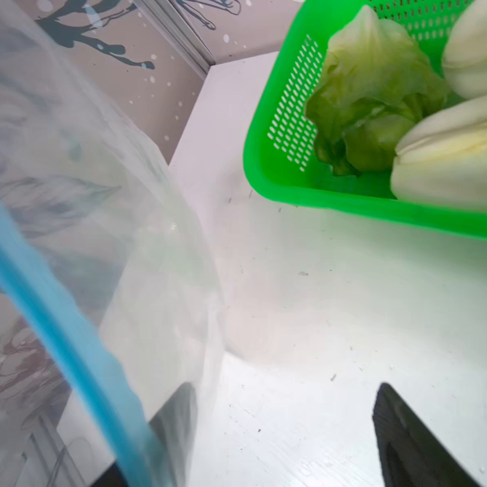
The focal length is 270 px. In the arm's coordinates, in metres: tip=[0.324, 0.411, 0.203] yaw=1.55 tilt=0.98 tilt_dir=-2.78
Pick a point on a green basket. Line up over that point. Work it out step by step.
Green basket: pixel (287, 175)
Going straight down, the gripper lands at: (386, 381)
Offset right in the image ≈ -0.075 m
Offset up in the image ≈ 0.205 m
Image right, in the arm's axes = (cos(yaw), sin(yaw)) = (cos(1.55), sin(1.55)) = (0.021, 1.000)
Image up, in the arm's axes = (-sin(yaw), cos(yaw)) = (-1.000, 0.021)
Move = offset right × image right + offset up × image up = -0.075 × (0.021, 1.000) + 0.205 × (-1.000, 0.021) = (-0.207, -0.071) m
Goal = tip + move = (0.324, 0.411) + (-0.207, -0.071) = (0.117, 0.340) m
Length of the move = √((-0.207)² + (-0.071)²) = 0.219 m
Already lined up (within 0.02 m)? 0.219 ≥ 0.02, so no
